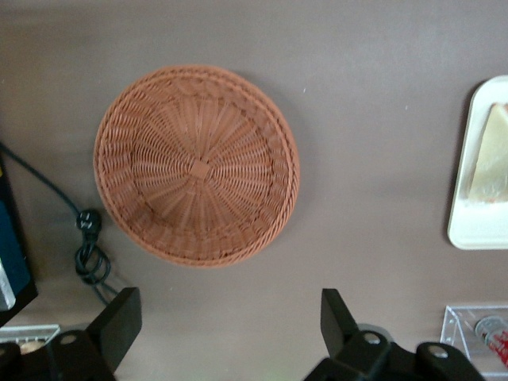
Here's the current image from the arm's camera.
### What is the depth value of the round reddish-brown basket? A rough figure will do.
18 in

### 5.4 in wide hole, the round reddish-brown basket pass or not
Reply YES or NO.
NO

